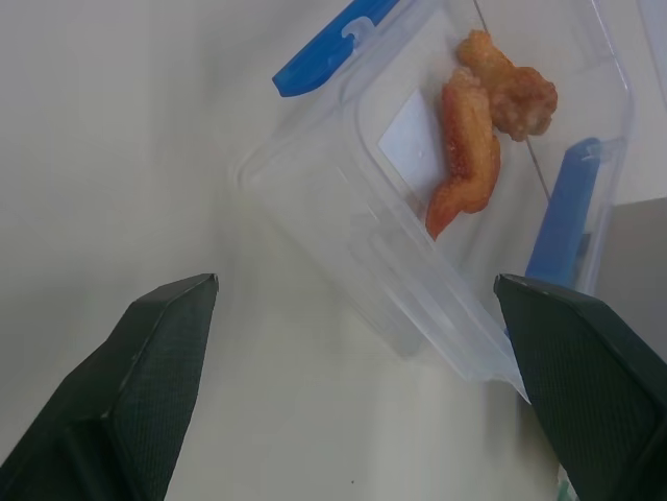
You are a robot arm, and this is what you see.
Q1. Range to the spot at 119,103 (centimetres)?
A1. From the viewpoint of this photo, the spot at 119,103 is 11.4 centimetres away.

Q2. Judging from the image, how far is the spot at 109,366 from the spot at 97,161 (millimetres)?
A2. Measured in 3D, the distance from the spot at 109,366 to the spot at 97,161 is 70 millimetres.

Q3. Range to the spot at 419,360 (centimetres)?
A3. In camera coordinates, the spot at 419,360 has a depth of 17.6 centimetres.

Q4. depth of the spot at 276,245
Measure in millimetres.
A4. In camera coordinates, the spot at 276,245 has a depth of 140 millimetres.

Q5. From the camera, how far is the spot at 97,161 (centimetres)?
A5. The spot at 97,161 appears at a camera distance of 11.0 centimetres.

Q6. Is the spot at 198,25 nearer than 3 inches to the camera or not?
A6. No.

